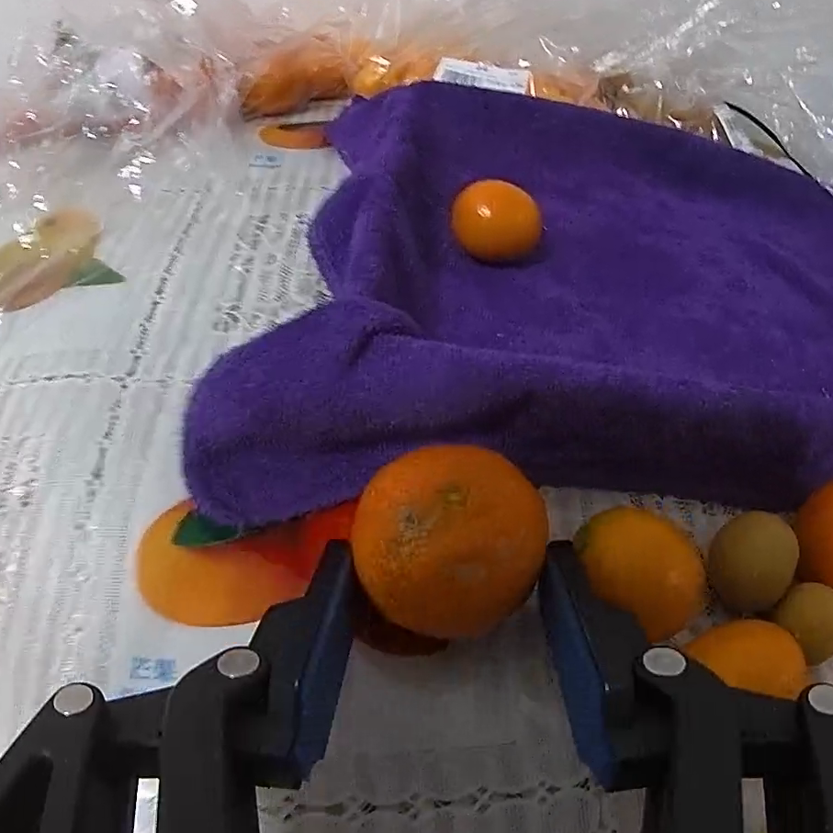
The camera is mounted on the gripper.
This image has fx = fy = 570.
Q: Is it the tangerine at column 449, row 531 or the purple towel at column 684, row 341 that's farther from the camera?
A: purple towel
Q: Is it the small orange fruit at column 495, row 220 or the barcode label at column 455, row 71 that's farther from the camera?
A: barcode label
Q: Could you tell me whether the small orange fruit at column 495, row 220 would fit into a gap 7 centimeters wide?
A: Yes.
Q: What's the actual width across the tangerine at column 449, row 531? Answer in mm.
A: 39
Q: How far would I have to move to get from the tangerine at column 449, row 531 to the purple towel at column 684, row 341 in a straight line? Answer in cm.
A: 14.0
